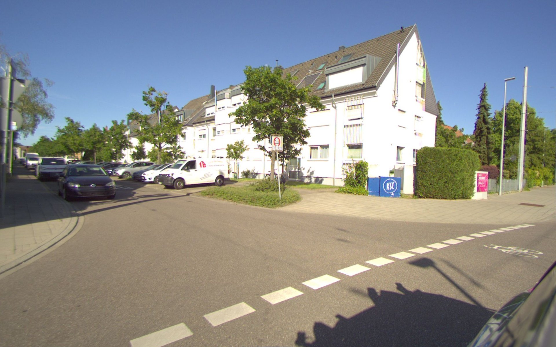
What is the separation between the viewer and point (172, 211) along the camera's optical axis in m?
9.22

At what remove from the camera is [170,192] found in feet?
53.6

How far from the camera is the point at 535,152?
4124 centimetres

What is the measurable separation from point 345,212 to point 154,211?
21.4 ft

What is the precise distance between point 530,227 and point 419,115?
17.9 metres

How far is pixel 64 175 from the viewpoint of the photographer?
463 inches

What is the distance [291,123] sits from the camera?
14.6 meters

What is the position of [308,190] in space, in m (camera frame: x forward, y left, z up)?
(16.69, -2.01, -1.15)

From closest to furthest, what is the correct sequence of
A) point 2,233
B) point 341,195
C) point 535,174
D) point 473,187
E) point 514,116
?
point 2,233, point 341,195, point 473,187, point 535,174, point 514,116

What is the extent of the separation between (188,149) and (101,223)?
1396 inches

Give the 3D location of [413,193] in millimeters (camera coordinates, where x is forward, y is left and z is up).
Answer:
(15979, -7736, -1225)

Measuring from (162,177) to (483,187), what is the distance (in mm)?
19570

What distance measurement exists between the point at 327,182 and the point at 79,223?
18202 millimetres

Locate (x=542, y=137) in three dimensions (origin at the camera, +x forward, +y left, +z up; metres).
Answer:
(41.10, -38.33, 4.49)

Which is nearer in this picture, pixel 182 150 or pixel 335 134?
pixel 335 134

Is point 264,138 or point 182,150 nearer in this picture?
point 264,138

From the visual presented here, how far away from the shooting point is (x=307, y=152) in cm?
2462

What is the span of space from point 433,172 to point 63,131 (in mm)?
78705

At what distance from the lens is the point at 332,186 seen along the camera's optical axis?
1927cm

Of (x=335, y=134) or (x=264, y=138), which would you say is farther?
(x=335, y=134)

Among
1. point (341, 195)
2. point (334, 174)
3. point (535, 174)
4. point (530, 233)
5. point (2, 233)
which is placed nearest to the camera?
point (2, 233)

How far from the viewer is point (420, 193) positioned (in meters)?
15.4
